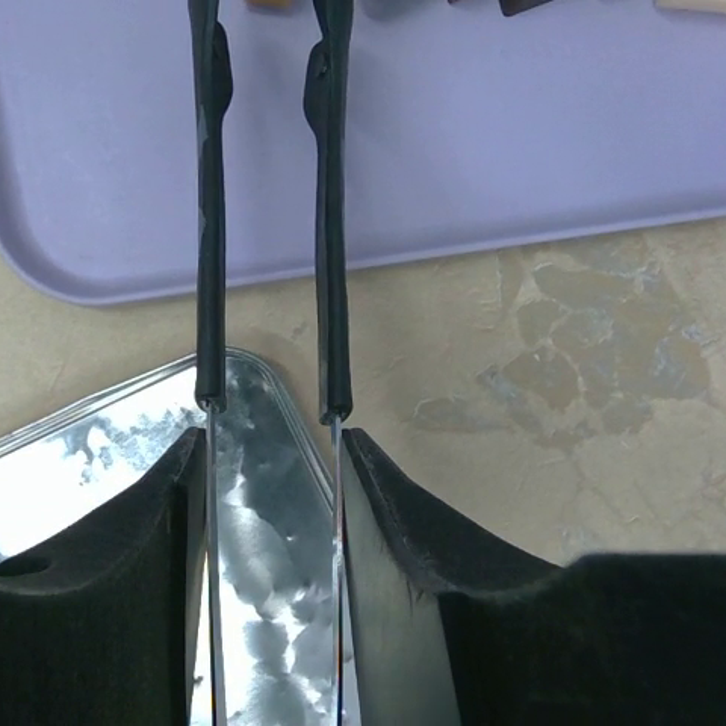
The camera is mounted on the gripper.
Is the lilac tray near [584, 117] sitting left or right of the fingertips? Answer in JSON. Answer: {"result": "right"}
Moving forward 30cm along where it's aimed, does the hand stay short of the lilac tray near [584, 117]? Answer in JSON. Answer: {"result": false}
